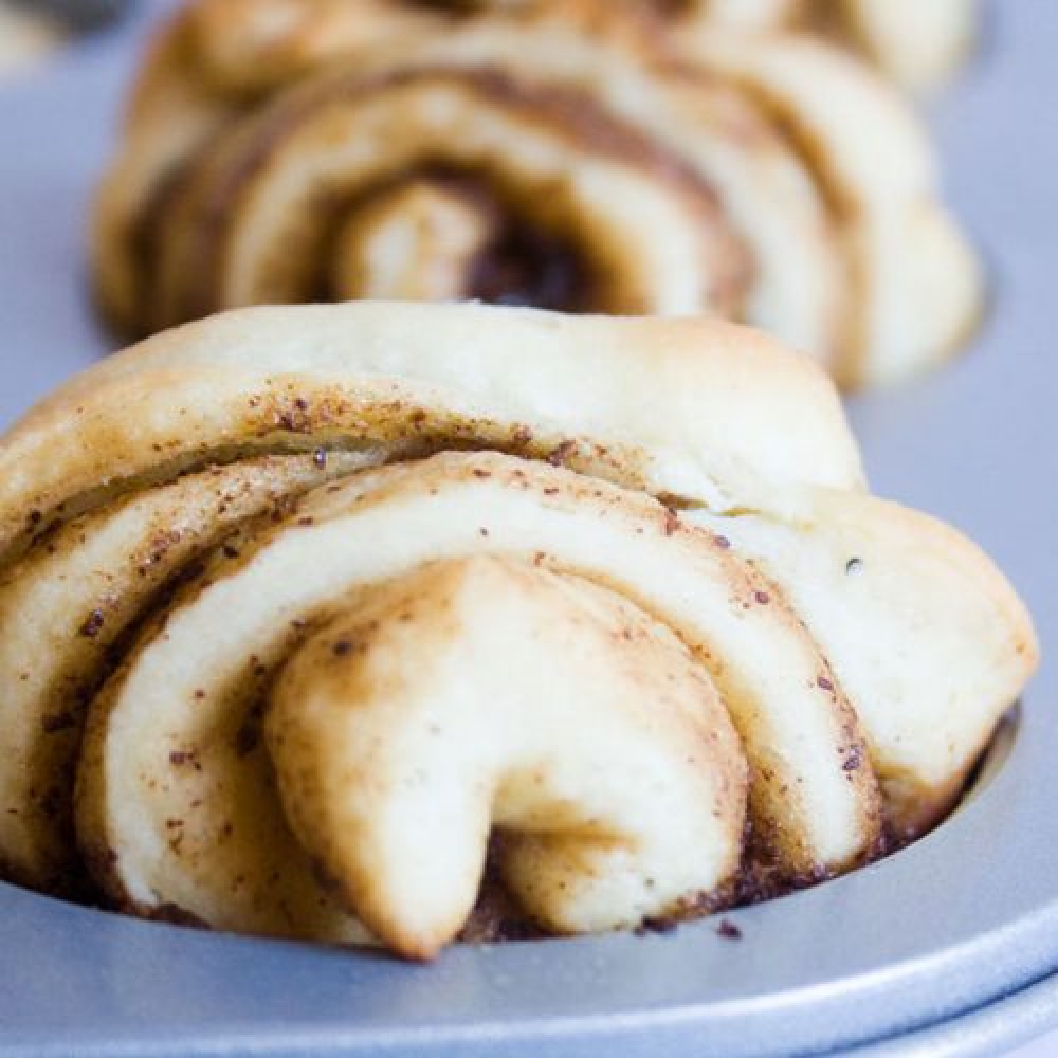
The range from the camera to the golden baked cinnamon roll located at column 546, row 191 is 294 mm.
The estimated depth of the spot at column 68, row 726 from the camera is 207 mm.
From the viewpoint of this photo, the spot at column 680, row 451 is 209 mm away.
The spot at column 987, row 303 sits 320 mm from the camera.
Relative to the camera, the spot at column 868, row 811 sits at a depth of 209 mm.
